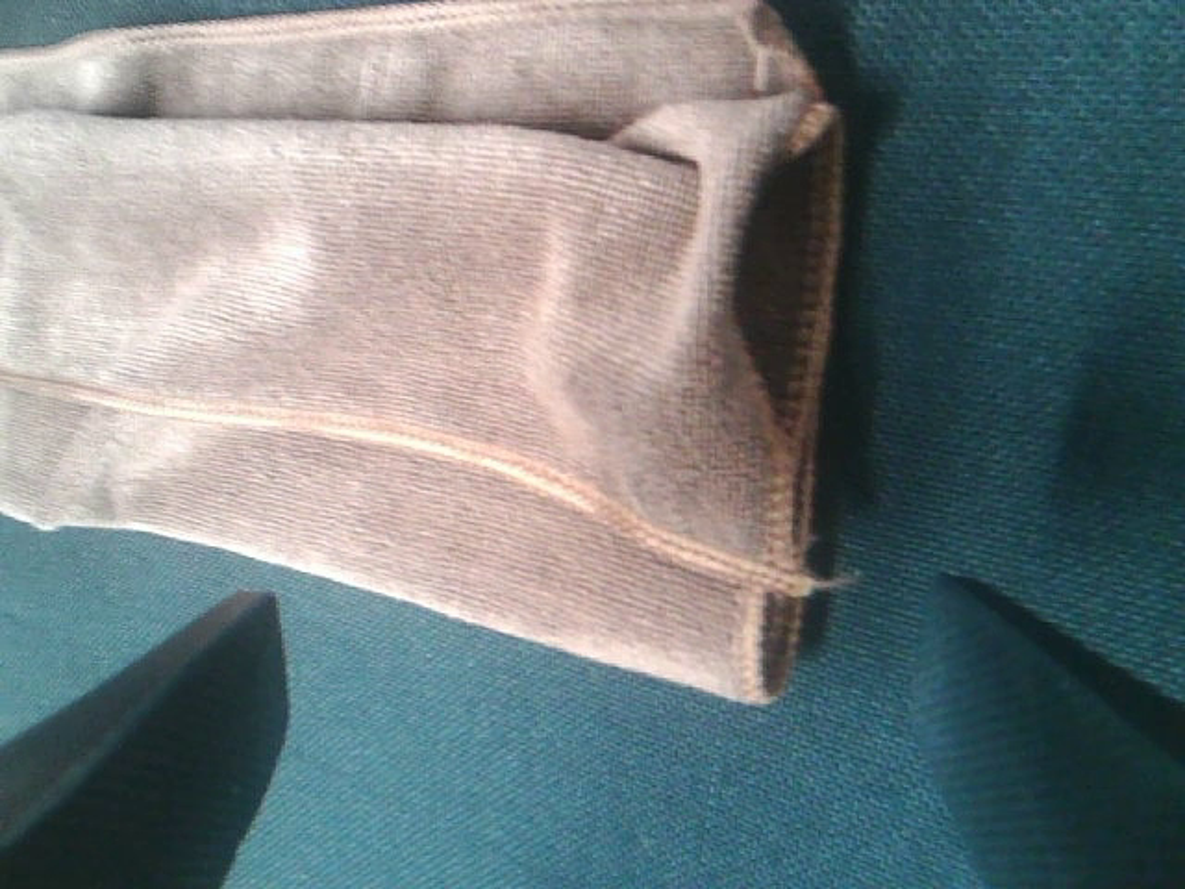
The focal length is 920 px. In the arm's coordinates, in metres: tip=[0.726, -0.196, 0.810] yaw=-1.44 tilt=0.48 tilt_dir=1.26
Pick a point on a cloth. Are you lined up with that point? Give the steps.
Cloth: at (417, 304)
Going straight down, the gripper lands at: (742, 515)
Gap right in the picture ~ -0.066 m
Gap up in the picture ~ 0.040 m
Picture right, in the arm's axes = (cos(yaw), sin(yaw)) = (cos(-1.44), sin(-1.44)) = (0.130, -0.991)
Picture up, in the arm's axes = (-sin(yaw), cos(yaw)) = (0.991, 0.130)
Move = gap right * picture right + gap up * picture up = -0.066 * (0.130, -0.991) + 0.040 * (0.991, 0.130) = (0.031, 0.071) m
Target = tip + move = (0.726, -0.196) + (0.031, 0.071) = (0.757, -0.125) m
Distance to move = sqrt(0.031**2 + 0.071**2) = 0.077 m
Lined up (within 0.02 m)? 0.077 >= 0.02, so no
